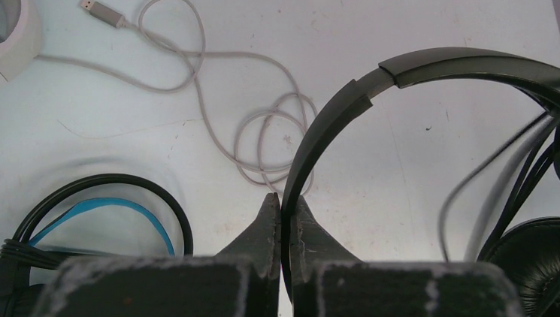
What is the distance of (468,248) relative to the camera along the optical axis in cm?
50.9

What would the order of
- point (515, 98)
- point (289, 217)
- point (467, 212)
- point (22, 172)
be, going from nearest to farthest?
point (289, 217) < point (22, 172) < point (467, 212) < point (515, 98)

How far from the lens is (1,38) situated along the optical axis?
0.375 m

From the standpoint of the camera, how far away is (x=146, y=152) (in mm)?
401

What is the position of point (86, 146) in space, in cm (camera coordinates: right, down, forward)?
(-22.6, -1.3, 38.5)

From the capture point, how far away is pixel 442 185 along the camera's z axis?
509mm

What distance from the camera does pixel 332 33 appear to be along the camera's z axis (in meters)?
0.488

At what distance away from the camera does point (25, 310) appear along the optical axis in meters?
0.285

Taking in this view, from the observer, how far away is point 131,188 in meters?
0.392

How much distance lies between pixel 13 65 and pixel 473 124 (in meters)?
0.637

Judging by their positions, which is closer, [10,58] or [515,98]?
[10,58]

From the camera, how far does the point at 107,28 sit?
0.406 metres

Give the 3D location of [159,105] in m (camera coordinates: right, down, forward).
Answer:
(-0.151, -0.066, 0.412)

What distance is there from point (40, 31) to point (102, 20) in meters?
0.067

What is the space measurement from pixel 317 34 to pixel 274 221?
1.410 feet

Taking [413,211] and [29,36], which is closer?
[29,36]

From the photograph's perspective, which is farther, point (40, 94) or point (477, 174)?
point (477, 174)

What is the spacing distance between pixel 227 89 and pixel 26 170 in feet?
0.809

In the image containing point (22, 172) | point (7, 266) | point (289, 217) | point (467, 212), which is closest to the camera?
point (289, 217)

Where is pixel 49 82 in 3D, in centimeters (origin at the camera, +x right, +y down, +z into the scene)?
(-26.7, -8.8, 38.3)

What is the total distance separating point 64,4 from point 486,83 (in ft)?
2.126

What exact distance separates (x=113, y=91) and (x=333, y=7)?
0.334 metres

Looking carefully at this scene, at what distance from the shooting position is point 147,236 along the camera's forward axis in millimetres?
389
